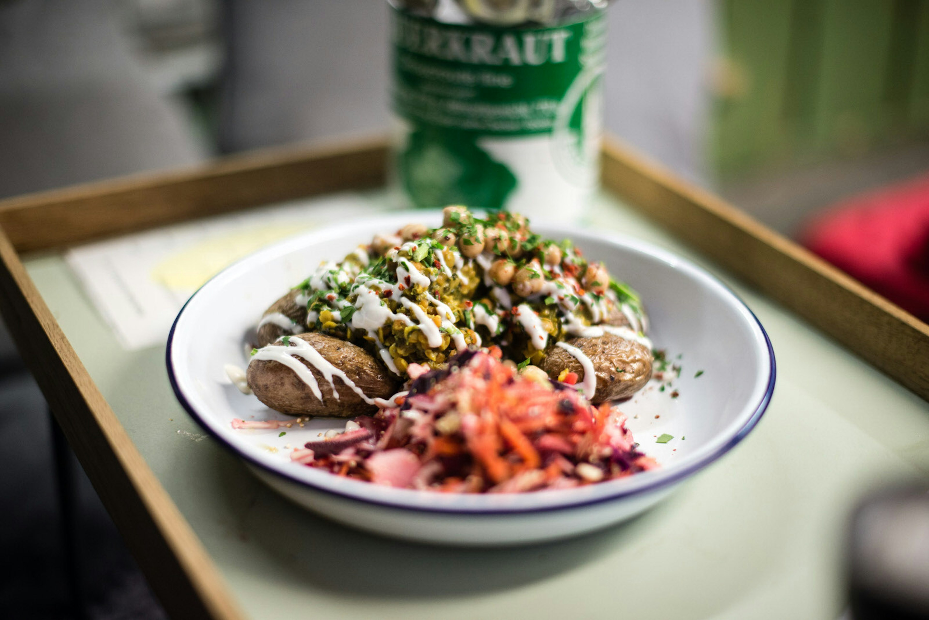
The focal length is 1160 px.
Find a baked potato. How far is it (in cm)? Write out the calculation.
Position in the image: (302, 395)
Opposite edges: (248, 382), (397, 380)
Size in pixels = sqrt((397 - 248)^2 + (382 - 380)^2) = 149 px
Real size ≈ 6.0 cm
Depth = focal length * real size / size in pixels = 1160 * 6.0 / 149 = 46.7 cm
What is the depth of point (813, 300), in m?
0.557
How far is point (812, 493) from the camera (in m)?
0.451
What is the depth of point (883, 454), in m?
0.472
